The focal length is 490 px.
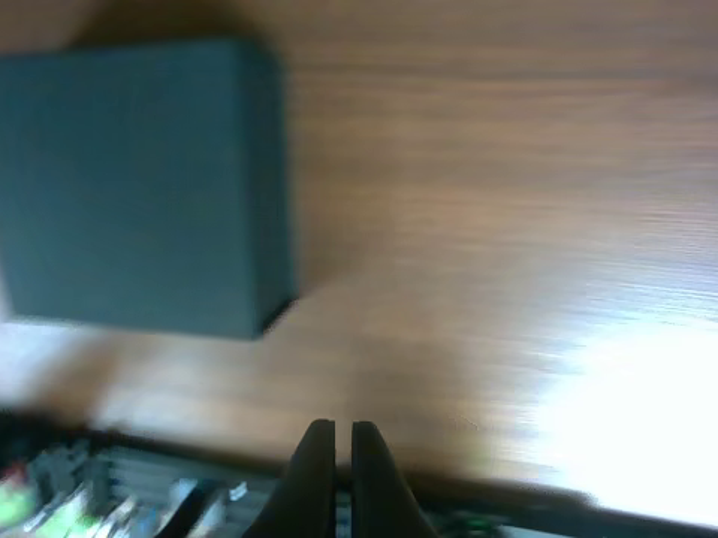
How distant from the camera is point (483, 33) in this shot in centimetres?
31.1

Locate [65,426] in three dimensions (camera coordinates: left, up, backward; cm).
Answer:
(30.6, -16.4, -49.2)

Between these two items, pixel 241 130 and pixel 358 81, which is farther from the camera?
pixel 358 81

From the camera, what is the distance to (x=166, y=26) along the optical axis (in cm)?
35.2

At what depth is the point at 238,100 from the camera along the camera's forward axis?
0.275m

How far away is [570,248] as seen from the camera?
0.339m

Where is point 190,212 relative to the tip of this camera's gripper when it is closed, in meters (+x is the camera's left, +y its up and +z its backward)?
(0.101, 0.069, -0.204)

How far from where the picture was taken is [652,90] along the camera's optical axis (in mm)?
302

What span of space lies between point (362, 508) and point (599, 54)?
12.81 inches

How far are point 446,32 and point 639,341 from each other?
0.251 meters

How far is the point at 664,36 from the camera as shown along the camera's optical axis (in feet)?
0.959

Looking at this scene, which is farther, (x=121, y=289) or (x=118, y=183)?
(x=121, y=289)

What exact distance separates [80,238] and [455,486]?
35.2 centimetres

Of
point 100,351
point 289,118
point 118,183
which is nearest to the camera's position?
point 118,183

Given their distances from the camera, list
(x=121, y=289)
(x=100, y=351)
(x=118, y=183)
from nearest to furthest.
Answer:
(x=118, y=183) < (x=121, y=289) < (x=100, y=351)

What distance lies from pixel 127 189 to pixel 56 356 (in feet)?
0.859

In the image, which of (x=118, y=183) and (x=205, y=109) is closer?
(x=205, y=109)

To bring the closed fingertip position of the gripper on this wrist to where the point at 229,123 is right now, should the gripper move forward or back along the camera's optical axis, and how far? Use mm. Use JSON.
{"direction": "forward", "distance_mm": 183}

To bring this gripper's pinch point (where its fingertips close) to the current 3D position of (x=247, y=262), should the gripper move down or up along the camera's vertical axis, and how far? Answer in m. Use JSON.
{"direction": "up", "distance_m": 0.039}

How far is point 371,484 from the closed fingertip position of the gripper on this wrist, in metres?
0.028

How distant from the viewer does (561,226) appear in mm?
336

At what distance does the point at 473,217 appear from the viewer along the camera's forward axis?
13.62 inches

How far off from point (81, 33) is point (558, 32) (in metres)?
0.348

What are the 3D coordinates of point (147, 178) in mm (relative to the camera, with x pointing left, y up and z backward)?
(132, 57, -298)

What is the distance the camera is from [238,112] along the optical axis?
276mm

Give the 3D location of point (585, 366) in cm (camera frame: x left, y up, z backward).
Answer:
(-16.6, -7.2, -36.1)

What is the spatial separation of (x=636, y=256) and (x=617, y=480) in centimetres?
18.1
